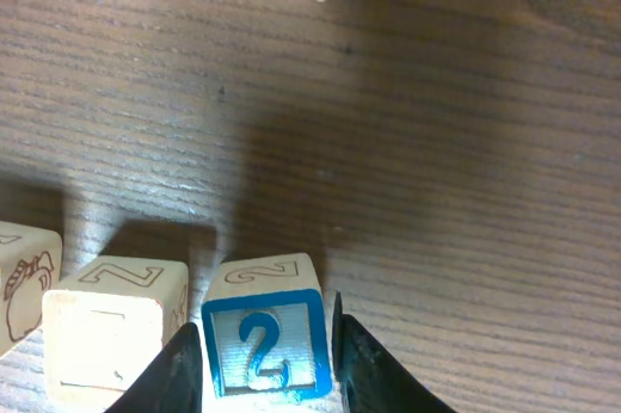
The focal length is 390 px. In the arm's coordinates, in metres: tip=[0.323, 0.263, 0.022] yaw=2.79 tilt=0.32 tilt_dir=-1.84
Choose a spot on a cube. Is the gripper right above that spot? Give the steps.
Cube: pixel (262, 312)
Going straight down, the gripper lands at: (259, 355)
Gap right in the picture ≈ 0.000 m
Gap up in the picture ≈ 0.011 m
Picture right, in the arm's axes = (cos(yaw), sin(yaw)) = (cos(2.79), sin(2.79)) = (-0.939, 0.344)
Picture up, in the arm's axes = (-sin(yaw), cos(yaw)) = (-0.344, -0.939)
Move = gap right × picture right + gap up × picture up = 0.000 × (-0.939, 0.344) + 0.011 × (-0.344, -0.939) = (-0.004, -0.010) m
Target = tip + move = (0.323, 0.263) + (-0.004, -0.010) = (0.319, 0.253) m
Distance to move = √((-0.004)² + (-0.010)²) = 0.011 m
Lined up (within 0.02 m)? 0.011 < 0.02, so yes
